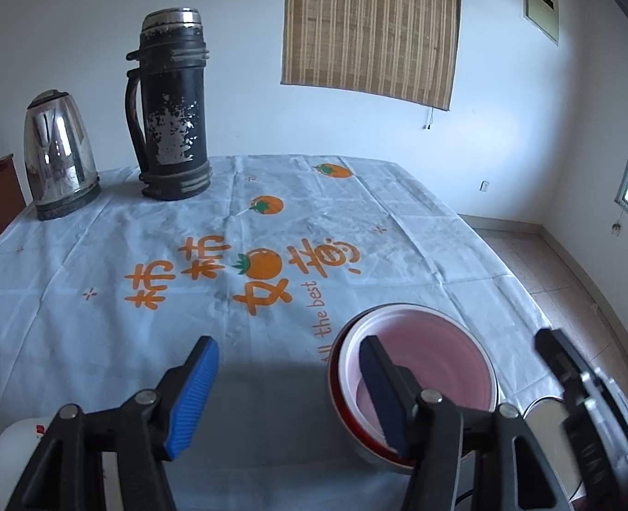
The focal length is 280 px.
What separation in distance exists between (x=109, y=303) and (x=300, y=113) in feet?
5.404

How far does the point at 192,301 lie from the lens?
0.869 feet

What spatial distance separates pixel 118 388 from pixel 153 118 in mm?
383

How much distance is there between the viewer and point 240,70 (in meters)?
1.355

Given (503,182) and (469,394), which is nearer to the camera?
(469,394)

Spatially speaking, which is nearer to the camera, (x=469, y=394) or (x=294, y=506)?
(x=294, y=506)

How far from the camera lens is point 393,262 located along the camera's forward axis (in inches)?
14.06

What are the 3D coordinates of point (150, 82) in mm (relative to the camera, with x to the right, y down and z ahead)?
(-240, -269, 316)

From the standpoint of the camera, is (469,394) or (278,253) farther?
(278,253)

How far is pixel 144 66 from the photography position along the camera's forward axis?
29.8 cm

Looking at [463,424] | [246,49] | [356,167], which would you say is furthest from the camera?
[246,49]

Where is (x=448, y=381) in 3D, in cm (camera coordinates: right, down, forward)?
(10.5, 9.4, 18.3)

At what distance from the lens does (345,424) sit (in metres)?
0.134

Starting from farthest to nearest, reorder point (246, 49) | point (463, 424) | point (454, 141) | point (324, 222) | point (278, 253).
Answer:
1. point (454, 141)
2. point (246, 49)
3. point (324, 222)
4. point (278, 253)
5. point (463, 424)

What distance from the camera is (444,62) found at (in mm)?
1468

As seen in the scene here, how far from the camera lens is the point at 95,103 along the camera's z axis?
1.191 metres

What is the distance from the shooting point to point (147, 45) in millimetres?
278

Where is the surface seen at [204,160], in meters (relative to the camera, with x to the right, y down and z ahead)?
(-0.189, -0.170, 0.448)

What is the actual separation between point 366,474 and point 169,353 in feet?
0.623

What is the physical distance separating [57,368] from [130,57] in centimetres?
44.6

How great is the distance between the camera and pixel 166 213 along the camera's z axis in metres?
0.395

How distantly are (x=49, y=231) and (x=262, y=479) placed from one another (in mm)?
505

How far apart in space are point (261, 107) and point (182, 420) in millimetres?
1758
